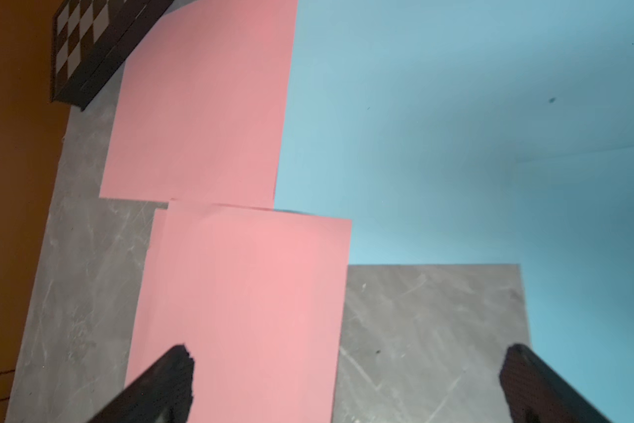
Operator: Tell me how much farther the gripper must advance to line up with the pink paper at (201, 103). Answer in millimeters. A rough figure will do.
Robot: 264
Operator: Do I correct left or right to get aligned with the pink paper at (201, 103)?
Robot: left
